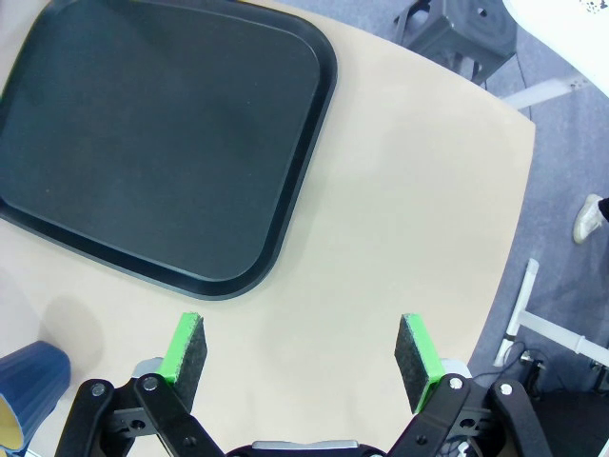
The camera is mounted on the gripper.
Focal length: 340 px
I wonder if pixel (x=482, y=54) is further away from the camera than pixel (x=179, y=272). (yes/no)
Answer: yes
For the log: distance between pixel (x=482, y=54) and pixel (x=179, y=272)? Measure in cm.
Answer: approx. 102.9 centimetres
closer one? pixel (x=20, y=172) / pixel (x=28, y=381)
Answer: pixel (x=28, y=381)
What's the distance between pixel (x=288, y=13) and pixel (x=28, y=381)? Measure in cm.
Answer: approx. 41.2 centimetres
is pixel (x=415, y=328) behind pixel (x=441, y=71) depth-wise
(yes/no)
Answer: no
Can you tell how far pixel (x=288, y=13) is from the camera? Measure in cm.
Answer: approx. 27.7 centimetres
